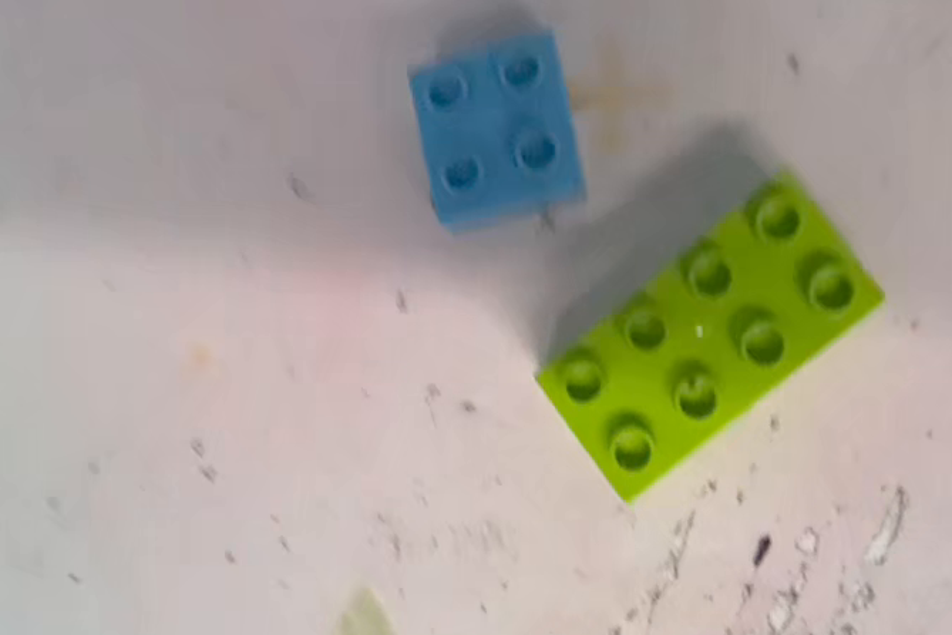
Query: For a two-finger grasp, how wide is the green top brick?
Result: 3.2 centimeters
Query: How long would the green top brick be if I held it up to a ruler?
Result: 6.7 centimeters
